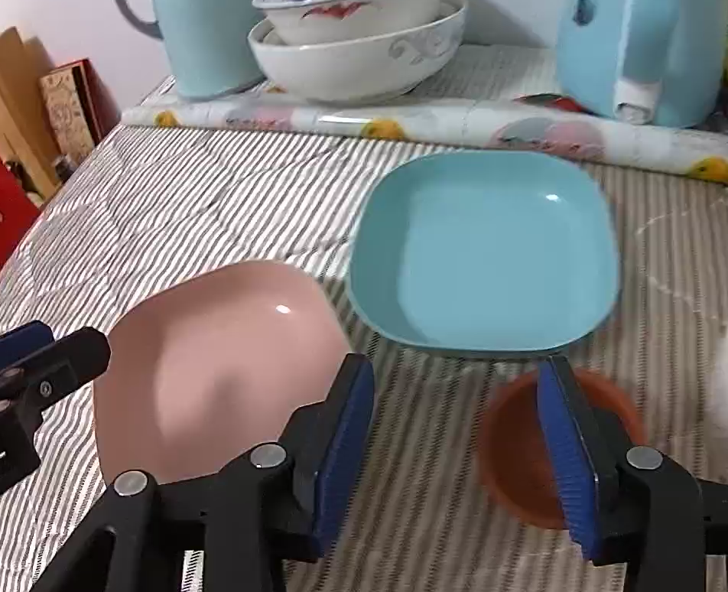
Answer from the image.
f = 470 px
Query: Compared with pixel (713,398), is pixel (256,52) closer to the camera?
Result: No.
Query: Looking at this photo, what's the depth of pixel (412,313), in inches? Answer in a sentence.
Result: Pixel (412,313) sits 10.2 inches from the camera.
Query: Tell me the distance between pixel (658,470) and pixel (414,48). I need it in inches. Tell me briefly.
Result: Straight-line distance, pixel (658,470) to pixel (414,48): 12.9 inches.
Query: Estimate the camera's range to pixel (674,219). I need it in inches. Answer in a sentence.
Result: In this image, the depth of pixel (674,219) is roughly 10.1 inches.
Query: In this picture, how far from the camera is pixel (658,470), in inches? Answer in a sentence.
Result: The depth of pixel (658,470) is 2.5 inches.
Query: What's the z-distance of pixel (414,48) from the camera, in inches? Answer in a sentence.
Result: From where the picture was taken, pixel (414,48) is about 12.3 inches away.
